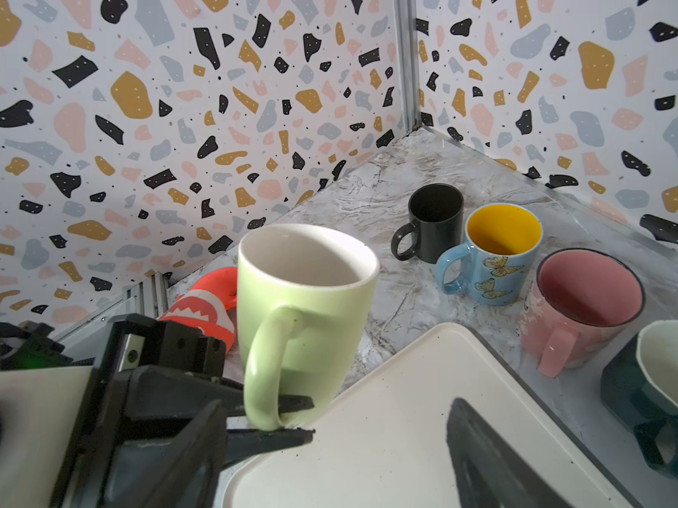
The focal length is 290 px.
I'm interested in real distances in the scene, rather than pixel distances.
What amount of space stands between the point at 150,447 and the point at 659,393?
14.30 inches

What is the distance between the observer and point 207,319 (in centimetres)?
45.1

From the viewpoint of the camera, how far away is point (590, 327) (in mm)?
270

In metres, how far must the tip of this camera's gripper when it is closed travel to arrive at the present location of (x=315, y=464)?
0.333

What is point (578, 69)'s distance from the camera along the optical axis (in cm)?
40.7

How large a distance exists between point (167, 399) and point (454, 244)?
426 mm

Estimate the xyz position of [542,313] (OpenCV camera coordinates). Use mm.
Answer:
(216, 59, 305)

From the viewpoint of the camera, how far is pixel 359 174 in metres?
0.680

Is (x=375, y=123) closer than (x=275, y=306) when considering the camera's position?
No

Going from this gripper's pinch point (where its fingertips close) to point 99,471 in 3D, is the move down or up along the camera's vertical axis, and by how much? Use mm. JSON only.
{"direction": "down", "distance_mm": 35}

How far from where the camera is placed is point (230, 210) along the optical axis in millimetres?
673

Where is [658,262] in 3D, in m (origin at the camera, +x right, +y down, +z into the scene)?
(0.438, 0.011, 0.396)

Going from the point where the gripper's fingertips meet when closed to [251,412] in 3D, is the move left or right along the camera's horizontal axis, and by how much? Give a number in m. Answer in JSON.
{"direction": "left", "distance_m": 0.033}

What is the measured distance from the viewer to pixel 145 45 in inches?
17.95

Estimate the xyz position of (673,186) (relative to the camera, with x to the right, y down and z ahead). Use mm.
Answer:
(450, -86, 386)

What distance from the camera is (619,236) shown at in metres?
0.432

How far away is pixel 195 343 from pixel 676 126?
0.573 meters

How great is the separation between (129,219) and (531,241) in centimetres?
71.0

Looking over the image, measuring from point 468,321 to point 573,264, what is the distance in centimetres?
14.5

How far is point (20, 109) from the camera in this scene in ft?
1.405

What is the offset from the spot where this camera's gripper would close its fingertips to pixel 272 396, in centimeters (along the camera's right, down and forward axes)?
(-2.5, 0.3, 1.8)

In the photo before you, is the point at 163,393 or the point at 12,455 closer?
the point at 12,455

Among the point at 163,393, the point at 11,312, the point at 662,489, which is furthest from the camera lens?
the point at 11,312

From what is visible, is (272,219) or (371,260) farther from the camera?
(272,219)

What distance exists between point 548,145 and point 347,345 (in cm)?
55.0

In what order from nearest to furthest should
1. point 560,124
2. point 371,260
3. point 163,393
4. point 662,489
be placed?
point 163,393, point 371,260, point 662,489, point 560,124

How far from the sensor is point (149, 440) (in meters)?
0.126
